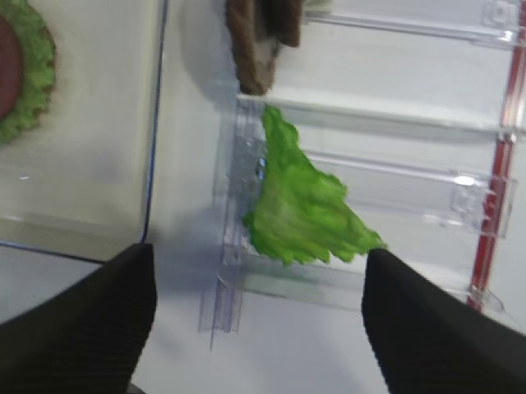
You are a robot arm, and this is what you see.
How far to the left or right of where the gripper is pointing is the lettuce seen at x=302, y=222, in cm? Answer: 2.0 centimetres right
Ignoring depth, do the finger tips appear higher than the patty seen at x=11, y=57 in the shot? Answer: no
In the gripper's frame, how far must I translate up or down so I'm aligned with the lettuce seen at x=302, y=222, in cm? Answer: 2.8 centimetres down
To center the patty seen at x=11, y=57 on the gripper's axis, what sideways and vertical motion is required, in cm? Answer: 15.5 centimetres left / 4.9 centimetres up
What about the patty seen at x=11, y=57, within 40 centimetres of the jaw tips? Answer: yes
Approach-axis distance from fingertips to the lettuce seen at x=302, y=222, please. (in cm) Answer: 8.5 centimetres
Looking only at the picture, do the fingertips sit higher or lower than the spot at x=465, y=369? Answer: higher
